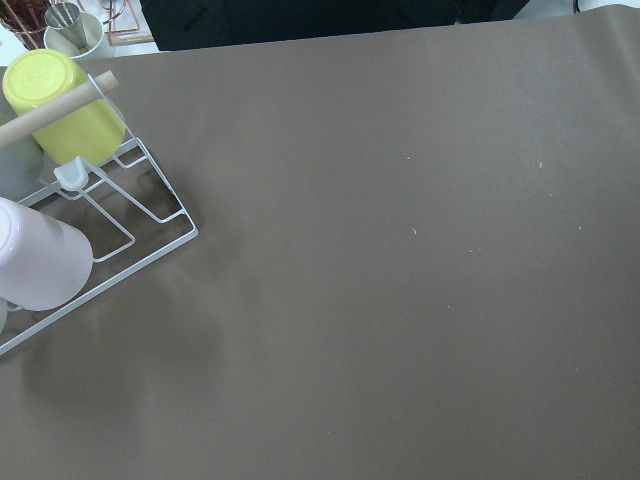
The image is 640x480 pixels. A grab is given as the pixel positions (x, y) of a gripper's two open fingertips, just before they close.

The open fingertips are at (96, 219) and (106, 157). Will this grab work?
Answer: Yes

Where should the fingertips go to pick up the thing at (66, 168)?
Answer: [[76, 153], [126, 215]]

